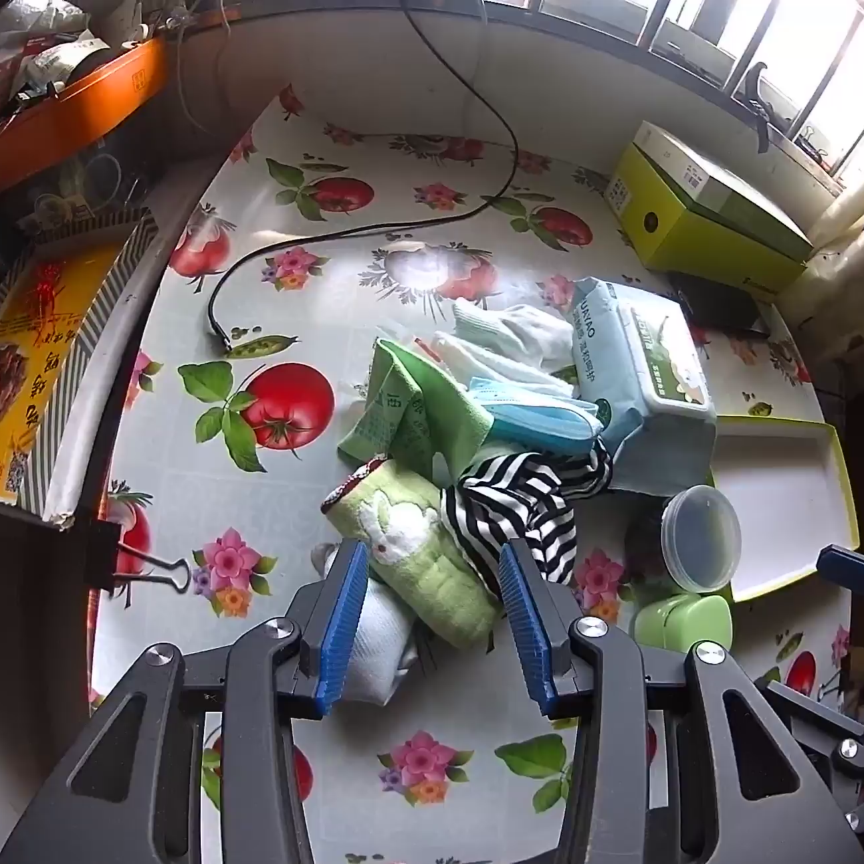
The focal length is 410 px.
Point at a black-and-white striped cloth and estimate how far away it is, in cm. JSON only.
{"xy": [512, 496], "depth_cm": 20.1}
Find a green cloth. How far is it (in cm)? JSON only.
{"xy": [419, 415], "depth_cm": 23.5}
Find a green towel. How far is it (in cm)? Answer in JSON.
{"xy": [386, 505], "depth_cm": 21.1}
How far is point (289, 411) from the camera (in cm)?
27.5
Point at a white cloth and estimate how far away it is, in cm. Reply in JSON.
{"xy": [383, 652], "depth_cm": 19.0}
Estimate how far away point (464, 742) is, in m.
0.209
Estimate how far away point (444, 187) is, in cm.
39.3
